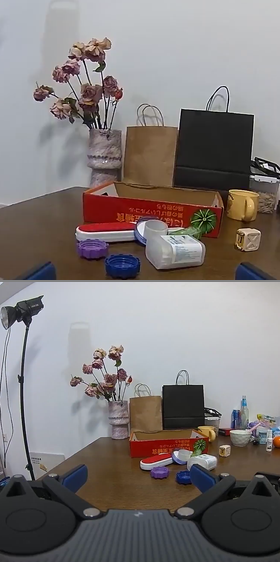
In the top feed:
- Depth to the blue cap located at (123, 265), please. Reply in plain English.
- The camera is separated from the blue cap located at (123, 265) by 37.8cm.
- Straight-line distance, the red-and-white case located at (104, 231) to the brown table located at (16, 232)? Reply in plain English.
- The red-and-white case located at (104, 231) and the brown table located at (16, 232) sit about 20.3cm from each other.
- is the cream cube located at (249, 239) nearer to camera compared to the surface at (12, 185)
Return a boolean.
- true
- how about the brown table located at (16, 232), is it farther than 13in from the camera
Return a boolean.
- true
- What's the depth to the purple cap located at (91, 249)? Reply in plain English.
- The purple cap located at (91, 249) is at a depth of 43.1cm.
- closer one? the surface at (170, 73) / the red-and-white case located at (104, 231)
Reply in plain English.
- Measured from the camera, the closer of the surface at (170, 73) and the red-and-white case located at (104, 231) is the red-and-white case located at (104, 231).
